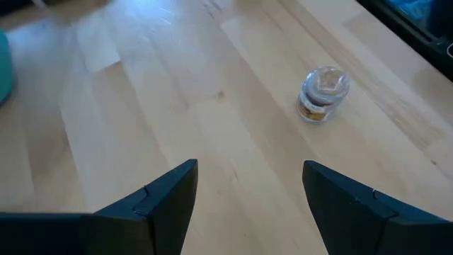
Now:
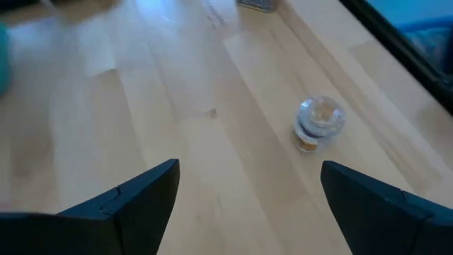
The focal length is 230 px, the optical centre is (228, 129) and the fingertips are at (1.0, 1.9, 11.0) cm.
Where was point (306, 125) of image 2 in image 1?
[313, 93]
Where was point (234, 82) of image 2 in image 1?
[237, 64]
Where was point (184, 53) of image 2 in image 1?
[185, 41]
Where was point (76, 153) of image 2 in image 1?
[92, 146]
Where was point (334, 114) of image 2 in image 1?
[339, 80]
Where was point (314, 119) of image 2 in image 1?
[320, 87]
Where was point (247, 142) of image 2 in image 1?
[256, 119]
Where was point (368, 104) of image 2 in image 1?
[366, 72]
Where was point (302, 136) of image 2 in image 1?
[309, 105]
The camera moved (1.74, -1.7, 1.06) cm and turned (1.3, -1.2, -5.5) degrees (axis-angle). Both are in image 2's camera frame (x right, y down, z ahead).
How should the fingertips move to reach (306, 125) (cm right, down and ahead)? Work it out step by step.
In image 1: (313, 93)
Lens distortion: small
Corrected for the turn = (313, 93) rotated by (-1.3, 1.2, 5.5) degrees = (321, 107)
Shift in y = 107 - 125 = -18 px
Pixels from centre = 107 - 129 = -22 px
Depth = (focal length * move down - pixels from centre * move ahead) / shift = (230 * (-1.7) - (-22) * 1.06) / (-18) = (-391 - (-23.32)) / (-18) = -367.68 / (-18) = 20.4 cm
Right of the camera = (x - centre x) * depth / focal length = (306 - 228) * 20.4 / 230 = 6.9 cm
Down from the camera = (y - centre y) * depth / focal length = (125 - 129) * 20.4 / 230 = -0.4 cm
From the fingertips = (right, down, depth) - fingertips = (6.9, -0.4, 20.4) - (1.0, 1.9, 11.0) = (5.9, -2.3, 9.4) cm
Would the fingertips close on that exact spot? no
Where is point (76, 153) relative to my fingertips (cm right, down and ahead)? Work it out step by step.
In image 1: (92, 146)
Lens distortion: small
Corrected for the turn = (92, 146) rotated by (-1.3, 1.2, 5.5) degrees = (97, 138)
Shift in x = 97 - 76 = 21 px
Pixels from centre = 97 - 228 = -131 px
Depth = (focal length * move right - pixels from centre * move ahead) / shift = (230 * 1.74 - (-131) * 1.06) / 21 = (400.2 - (-138.86)) / 21 = 539.06 / 21 = 25.7 cm
Right of the camera ~ -17.2 cm
Down from the camera ~ 2.7 cm
From the fingertips = (right, down, depth) - fingertips = (-17.2, 2.7, 25.7) - (1.0, 1.9, 11.0) = (-18.2, 0.8, 14.7) cm
Would the fingertips close on that exact spot? no
